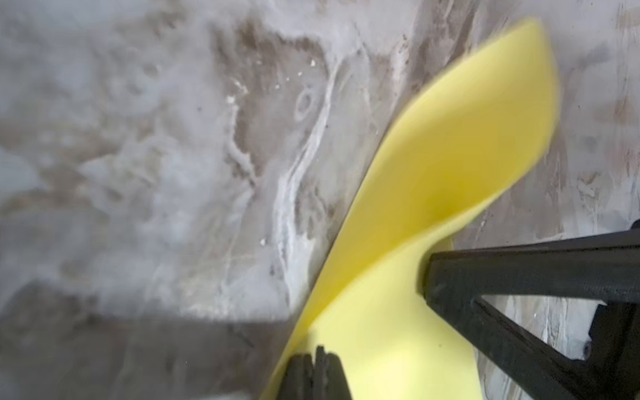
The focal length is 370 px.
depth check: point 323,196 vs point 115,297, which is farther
point 323,196
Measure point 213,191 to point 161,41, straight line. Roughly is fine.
3 cm
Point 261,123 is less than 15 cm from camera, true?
yes
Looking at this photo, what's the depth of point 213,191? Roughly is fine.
7 cm
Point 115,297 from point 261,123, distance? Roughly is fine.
4 cm
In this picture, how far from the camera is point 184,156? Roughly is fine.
7 cm
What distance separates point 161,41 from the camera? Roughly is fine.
6 cm
